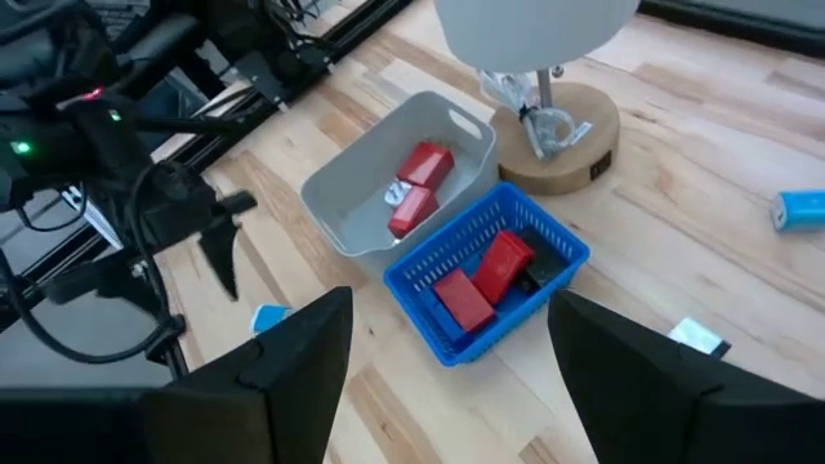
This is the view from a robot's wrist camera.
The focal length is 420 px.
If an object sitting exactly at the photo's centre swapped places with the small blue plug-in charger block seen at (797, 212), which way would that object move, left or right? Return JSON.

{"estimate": "right"}

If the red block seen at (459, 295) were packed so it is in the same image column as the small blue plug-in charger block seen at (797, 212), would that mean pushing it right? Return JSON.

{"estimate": "yes"}

